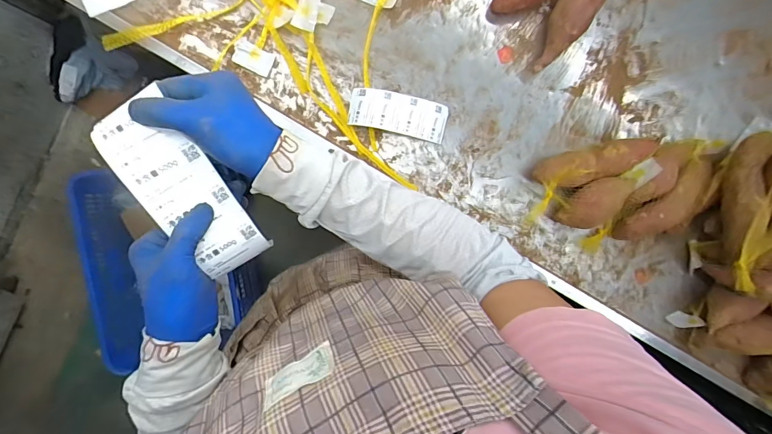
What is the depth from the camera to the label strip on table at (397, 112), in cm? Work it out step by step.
Opposite edges: (349, 104), (445, 125)
Physical span parallel to the image plane ≈ 15.2 cm
Apparent span = √((445 - 349)² + (125 - 104)²) = 98 px
Focal length ≈ 390 px
Distance from the camera = focal length · physical span / apparent span = 390 · 15.2 / 98 = 60.5 cm
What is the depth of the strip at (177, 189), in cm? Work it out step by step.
Opposite edges: (117, 107), (235, 268)
Physical span parallel to the image plane ≈ 17.1 cm
Apparent span = √((235 - 117)² + (268 - 107)²) = 200 px
Distance from the camera = focal length · physical span / apparent span = 390 · 17.1 / 200 = 33.3 cm
